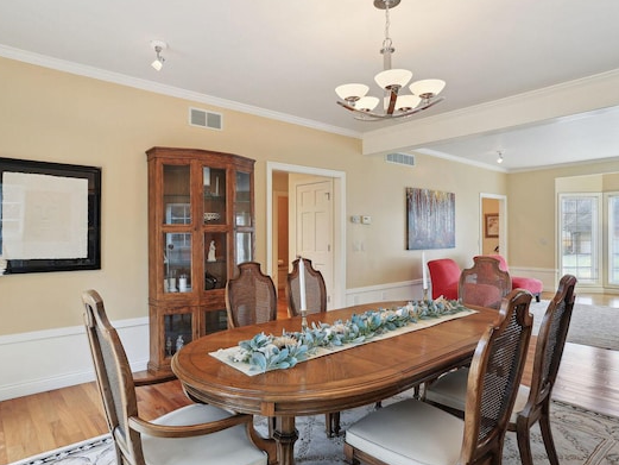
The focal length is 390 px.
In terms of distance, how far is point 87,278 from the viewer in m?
3.29

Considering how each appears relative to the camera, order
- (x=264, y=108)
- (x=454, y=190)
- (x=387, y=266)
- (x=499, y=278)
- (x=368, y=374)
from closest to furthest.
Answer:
(x=368, y=374), (x=499, y=278), (x=264, y=108), (x=387, y=266), (x=454, y=190)

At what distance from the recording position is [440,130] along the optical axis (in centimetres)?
483

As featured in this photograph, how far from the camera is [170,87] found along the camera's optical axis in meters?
3.74

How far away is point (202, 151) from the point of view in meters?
3.58

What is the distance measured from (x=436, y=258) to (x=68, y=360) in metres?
5.82

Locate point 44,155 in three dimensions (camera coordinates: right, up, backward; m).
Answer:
(-2.19, 0.64, -3.08)

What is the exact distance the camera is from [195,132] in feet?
13.0

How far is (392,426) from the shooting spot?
5.57 ft

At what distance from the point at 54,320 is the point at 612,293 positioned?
997 cm

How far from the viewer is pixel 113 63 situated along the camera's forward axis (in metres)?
3.21

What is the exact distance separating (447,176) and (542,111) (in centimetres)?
324

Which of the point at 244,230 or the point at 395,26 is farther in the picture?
the point at 244,230

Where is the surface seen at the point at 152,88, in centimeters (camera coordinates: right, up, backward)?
(-152, 139, -366)

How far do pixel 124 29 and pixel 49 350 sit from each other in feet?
8.56

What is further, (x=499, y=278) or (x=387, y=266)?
(x=387, y=266)

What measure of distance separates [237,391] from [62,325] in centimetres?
253

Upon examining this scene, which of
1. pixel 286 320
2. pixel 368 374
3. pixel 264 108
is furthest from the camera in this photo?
pixel 264 108

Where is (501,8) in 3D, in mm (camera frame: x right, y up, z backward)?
(1233, 1437, -2579)

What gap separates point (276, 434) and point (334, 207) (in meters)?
3.93

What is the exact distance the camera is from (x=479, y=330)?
233 cm

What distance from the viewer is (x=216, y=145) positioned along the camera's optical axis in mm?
4132

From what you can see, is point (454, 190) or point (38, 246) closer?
point (38, 246)
